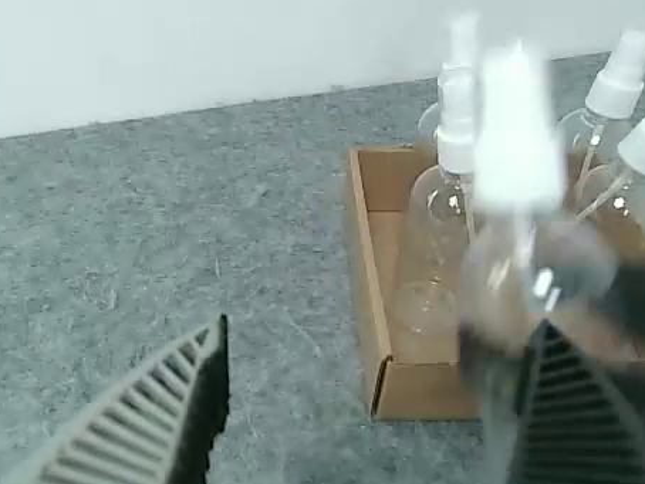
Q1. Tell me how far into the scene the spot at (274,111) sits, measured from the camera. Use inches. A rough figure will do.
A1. 20 inches

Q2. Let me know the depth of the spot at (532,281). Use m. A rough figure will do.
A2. 0.17 meters

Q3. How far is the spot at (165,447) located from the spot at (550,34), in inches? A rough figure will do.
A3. 23 inches

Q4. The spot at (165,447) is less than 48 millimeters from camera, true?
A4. no

